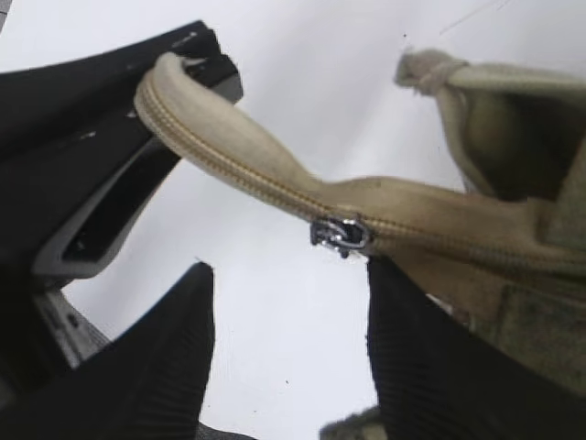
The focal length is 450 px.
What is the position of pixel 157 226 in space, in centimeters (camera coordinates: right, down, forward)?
(-12.2, 2.1, 39.8)

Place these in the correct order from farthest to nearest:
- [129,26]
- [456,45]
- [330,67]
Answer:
[129,26] > [330,67] > [456,45]

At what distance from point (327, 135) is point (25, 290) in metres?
0.258

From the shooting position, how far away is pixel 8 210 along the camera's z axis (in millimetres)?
95

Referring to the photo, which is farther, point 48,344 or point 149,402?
point 48,344

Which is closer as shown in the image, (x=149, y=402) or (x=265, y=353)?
(x=149, y=402)

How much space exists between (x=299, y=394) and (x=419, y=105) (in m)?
0.230

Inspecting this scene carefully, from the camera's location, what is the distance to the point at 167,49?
0.366 ft

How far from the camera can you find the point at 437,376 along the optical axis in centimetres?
7.0

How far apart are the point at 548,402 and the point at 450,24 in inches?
11.25

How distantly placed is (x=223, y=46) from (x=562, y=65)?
24.4 centimetres

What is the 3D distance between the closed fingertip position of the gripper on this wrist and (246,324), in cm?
25.5

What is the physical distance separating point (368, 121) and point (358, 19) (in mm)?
74

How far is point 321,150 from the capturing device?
0.335 m

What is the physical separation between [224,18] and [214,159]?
30.8 cm

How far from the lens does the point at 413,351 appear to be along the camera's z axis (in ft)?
0.267

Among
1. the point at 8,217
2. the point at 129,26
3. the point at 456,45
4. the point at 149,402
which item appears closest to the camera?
the point at 149,402

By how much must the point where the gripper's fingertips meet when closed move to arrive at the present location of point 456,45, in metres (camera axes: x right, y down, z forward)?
(0.107, -0.129, 0.175)

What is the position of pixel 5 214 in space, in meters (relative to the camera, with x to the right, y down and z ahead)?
(-0.060, 0.002, 0.094)

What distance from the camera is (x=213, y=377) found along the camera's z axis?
0.374 metres

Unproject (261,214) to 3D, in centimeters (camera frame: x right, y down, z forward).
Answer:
(-2.7, 0.9, 35.6)

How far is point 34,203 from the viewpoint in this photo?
0.315ft

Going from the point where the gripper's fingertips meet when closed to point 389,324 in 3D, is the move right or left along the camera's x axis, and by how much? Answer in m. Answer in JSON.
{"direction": "right", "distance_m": 0.021}

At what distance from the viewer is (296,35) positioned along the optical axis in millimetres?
344

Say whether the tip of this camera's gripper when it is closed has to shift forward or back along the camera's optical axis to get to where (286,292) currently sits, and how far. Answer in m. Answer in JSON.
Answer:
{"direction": "forward", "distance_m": 0.228}

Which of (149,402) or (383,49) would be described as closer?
(149,402)

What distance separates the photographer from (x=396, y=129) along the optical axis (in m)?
0.312
